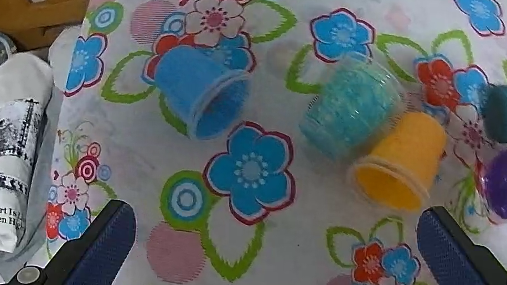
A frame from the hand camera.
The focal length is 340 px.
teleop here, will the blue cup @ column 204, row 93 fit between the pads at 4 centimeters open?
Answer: no
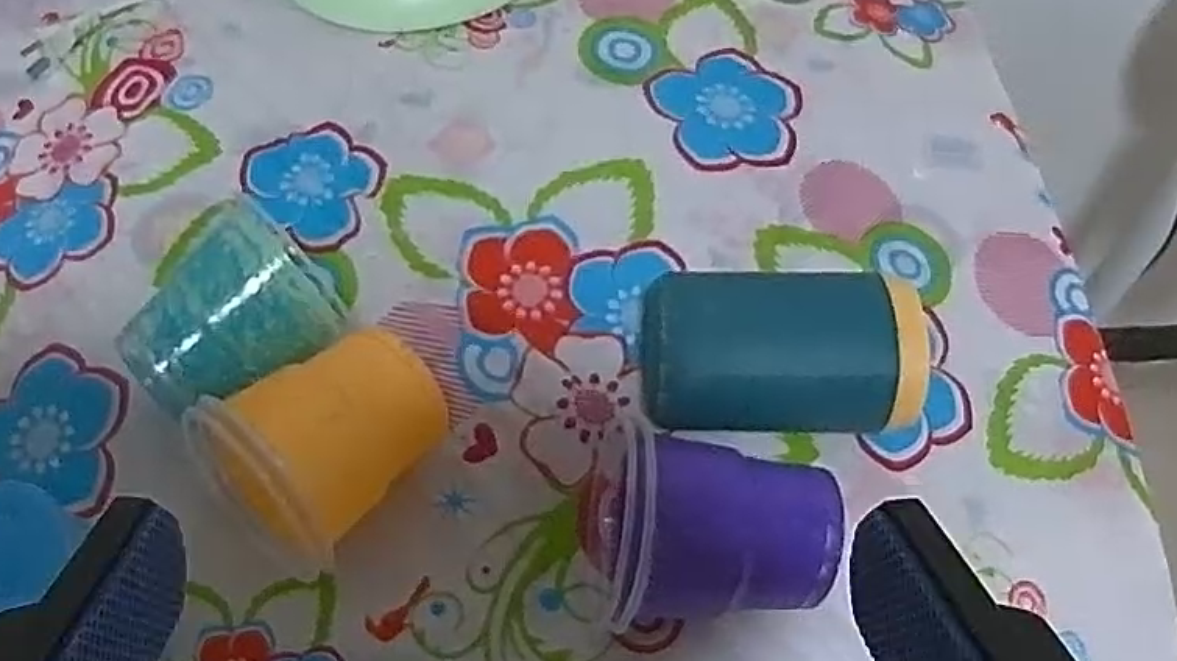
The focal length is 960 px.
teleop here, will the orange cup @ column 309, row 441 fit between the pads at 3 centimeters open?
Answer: no
